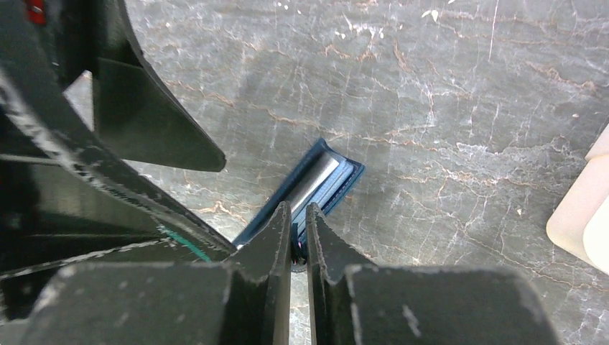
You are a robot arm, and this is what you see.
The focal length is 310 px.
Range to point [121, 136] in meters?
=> 0.183 m
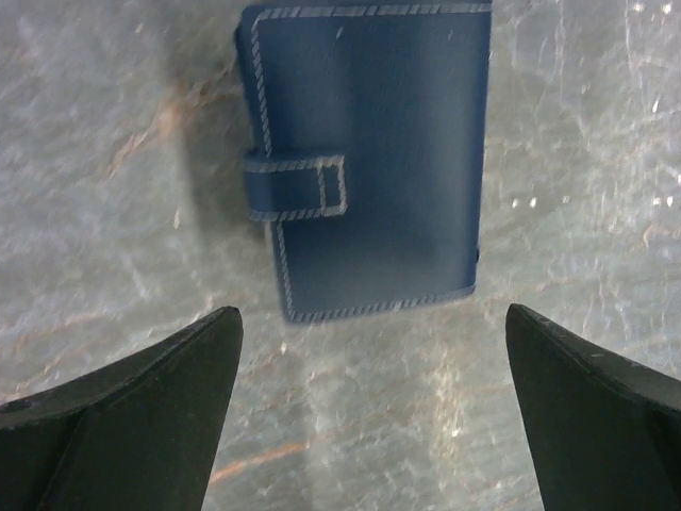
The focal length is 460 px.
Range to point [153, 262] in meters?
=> 0.181 m
